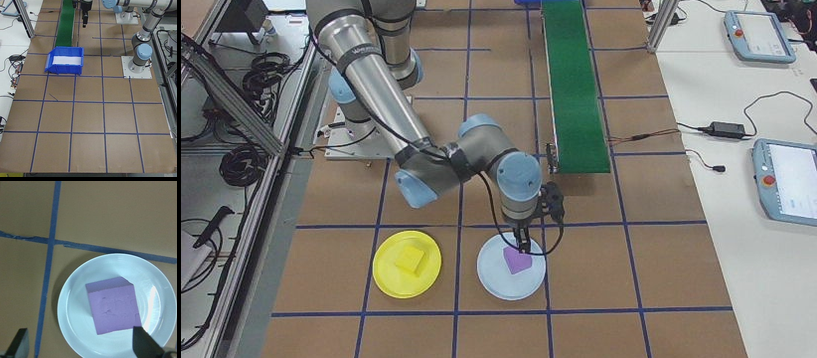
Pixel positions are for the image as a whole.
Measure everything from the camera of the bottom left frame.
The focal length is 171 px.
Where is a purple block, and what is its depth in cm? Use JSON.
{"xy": [113, 304], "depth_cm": 23.3}
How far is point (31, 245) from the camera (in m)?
0.287
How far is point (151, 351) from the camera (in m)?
0.113
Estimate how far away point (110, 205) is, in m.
0.273
